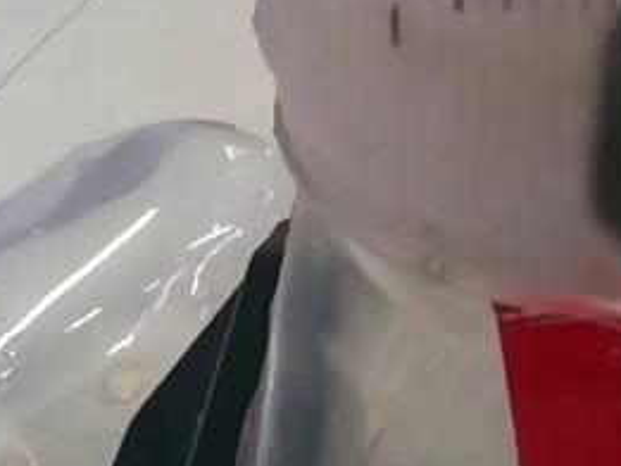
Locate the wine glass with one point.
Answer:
[63, 307]

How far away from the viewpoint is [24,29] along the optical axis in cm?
44.2

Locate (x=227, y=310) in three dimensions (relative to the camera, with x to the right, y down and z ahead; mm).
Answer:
(-6, 6, 76)

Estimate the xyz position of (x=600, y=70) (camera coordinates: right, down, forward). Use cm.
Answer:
(2.1, -1.2, 6.5)

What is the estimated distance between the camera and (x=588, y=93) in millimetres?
66

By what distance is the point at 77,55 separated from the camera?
41.7 centimetres

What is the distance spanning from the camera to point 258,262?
76 millimetres

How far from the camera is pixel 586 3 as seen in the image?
0.063m

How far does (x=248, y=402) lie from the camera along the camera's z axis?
0.230 ft

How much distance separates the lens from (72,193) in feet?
0.720

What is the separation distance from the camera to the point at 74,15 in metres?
0.449
